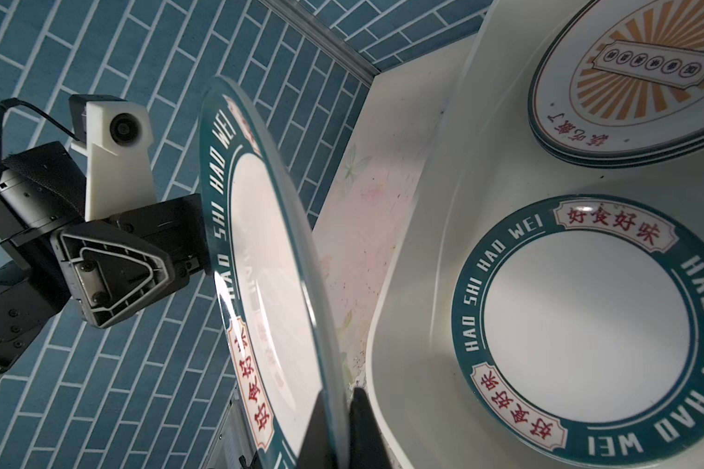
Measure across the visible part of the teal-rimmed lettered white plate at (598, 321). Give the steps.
Actual size ~ 17.2 cm
Edges: (515, 434), (683, 226)
Size in pixels = sqrt((683 - 515)**2 + (434 - 226)**2) = 267 px
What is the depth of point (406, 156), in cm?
51.6
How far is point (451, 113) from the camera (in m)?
0.322
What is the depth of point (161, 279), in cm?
17.1
